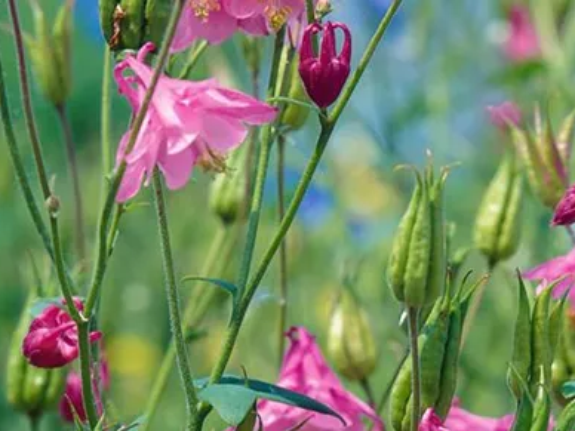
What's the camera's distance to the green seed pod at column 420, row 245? About 15.4 inches.
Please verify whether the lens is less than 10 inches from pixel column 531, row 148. Nope.
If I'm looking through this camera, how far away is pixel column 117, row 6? About 15.9 inches.
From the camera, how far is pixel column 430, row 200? About 15.4 inches.
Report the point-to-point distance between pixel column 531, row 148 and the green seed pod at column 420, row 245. About 3.8 inches.
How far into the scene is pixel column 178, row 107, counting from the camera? About 15.2 inches.
